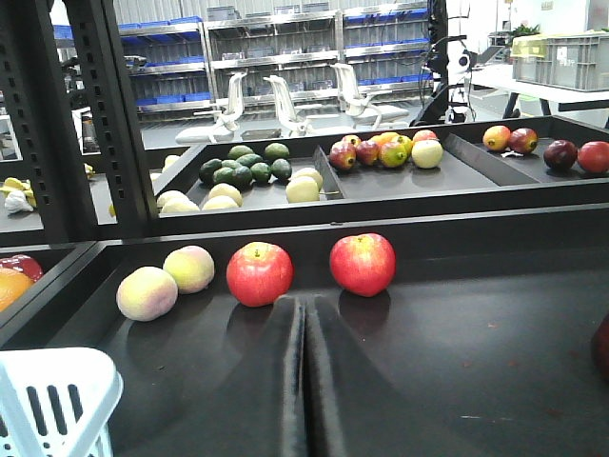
Prompt: How wide should I open the fingers to get around the round red apple located at (261,268)? (Unit: centimeters) No need to be exact. Leave out the unit.
Response: 10

Prompt: Tell me the distance from the viewpoint to the basket located at (60,397). (Unit: centimeters) No need to be exact. Leave out the unit.
Response: 37

Prompt: Camera distance of the orange located at (15,283)? (Unit: centimeters) No need to be exact. Leave out the unit.
Response: 69

Prompt: depth from camera for the round red apple located at (261,268)
(Unit: centimeters) No need to be exact. Leave out the unit.
Response: 67

